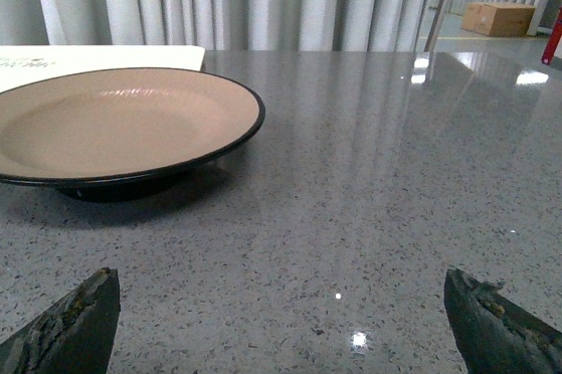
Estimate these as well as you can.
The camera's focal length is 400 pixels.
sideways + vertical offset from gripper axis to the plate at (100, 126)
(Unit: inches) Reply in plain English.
Move 5.2in to the left and 2.2in down.
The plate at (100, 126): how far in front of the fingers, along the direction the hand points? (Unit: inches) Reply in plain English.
Around 10.0in to go.
